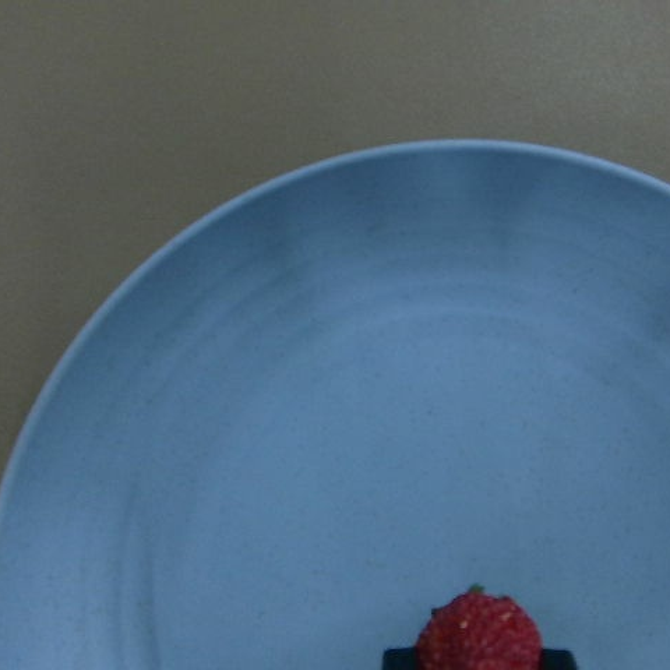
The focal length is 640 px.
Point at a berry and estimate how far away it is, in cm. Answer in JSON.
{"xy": [480, 631], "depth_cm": 13.3}
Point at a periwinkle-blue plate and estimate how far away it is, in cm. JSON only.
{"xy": [427, 369], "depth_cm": 18.2}
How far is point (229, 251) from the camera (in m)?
0.17
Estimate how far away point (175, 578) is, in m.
0.17
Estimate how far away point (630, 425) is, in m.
0.18
